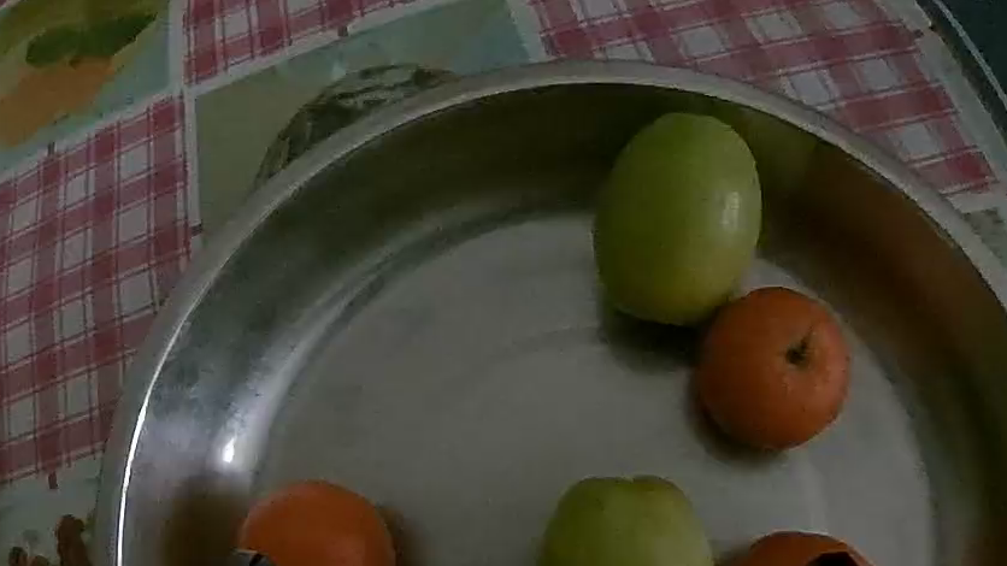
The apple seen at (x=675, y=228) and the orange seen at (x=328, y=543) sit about 0.102 m from each other.
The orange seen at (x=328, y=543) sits 0.152 m from the camera.
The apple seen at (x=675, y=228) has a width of 0.038 m.
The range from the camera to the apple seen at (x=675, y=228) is 0.160 m.
